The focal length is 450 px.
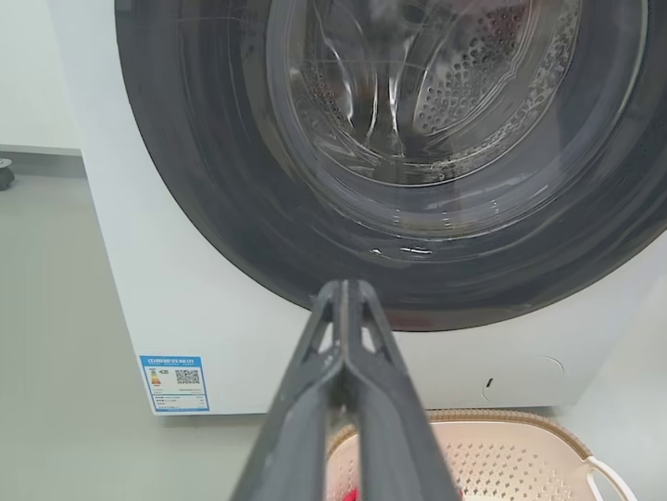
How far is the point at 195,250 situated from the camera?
0.444 metres

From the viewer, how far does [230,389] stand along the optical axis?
57.2cm

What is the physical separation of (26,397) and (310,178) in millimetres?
529

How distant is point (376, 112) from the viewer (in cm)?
42.2

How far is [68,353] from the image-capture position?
2.255ft

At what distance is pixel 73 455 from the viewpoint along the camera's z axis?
0.556 m

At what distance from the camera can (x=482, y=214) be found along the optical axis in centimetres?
45.2

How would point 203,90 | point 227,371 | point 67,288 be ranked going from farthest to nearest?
point 67,288 > point 227,371 > point 203,90

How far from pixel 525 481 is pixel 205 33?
0.569 m

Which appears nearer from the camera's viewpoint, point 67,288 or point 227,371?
point 227,371

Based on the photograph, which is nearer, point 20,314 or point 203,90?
point 203,90

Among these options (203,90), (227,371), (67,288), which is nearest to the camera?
(203,90)

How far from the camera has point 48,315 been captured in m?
0.748

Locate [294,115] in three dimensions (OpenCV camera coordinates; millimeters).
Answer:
(-33, -115, 393)

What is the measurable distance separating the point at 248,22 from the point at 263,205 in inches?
5.62

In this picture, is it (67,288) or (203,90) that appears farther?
(67,288)

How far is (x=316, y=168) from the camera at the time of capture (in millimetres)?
418

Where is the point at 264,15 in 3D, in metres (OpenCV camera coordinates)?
(-0.049, -0.169, 0.334)

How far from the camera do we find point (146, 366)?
0.536 metres

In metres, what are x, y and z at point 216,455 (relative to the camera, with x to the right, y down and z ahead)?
(-0.155, 0.270, 0.581)

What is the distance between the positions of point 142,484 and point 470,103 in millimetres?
570

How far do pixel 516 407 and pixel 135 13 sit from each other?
672 millimetres

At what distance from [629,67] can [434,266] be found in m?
0.236
